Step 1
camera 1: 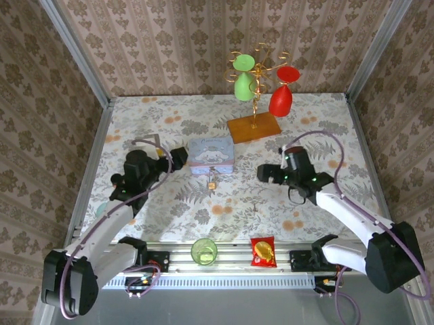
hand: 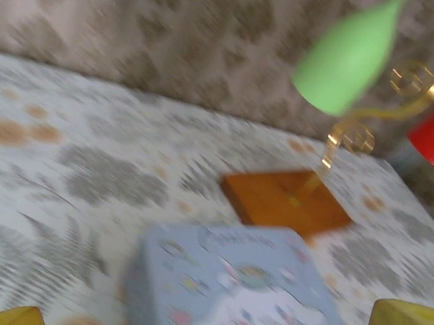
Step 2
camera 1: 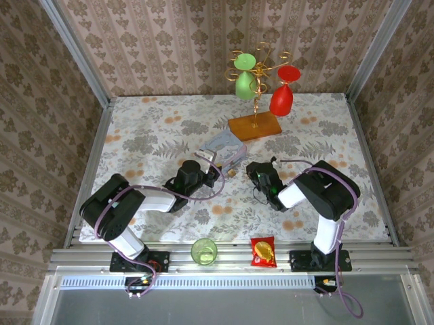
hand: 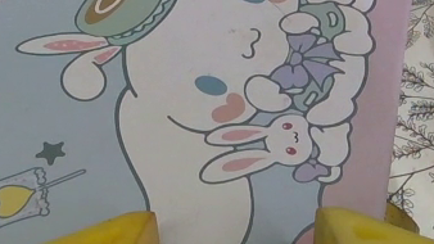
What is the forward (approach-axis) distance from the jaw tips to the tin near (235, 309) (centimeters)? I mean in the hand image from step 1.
Along the tool axis, the tin near (235, 309) sits beyond the tool tip by 11.8 cm.
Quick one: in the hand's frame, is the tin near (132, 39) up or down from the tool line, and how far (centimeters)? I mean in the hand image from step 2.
The gripper-frame vertical offset from the gripper line to the tin near (132, 39) comes out to 1.5 cm up.
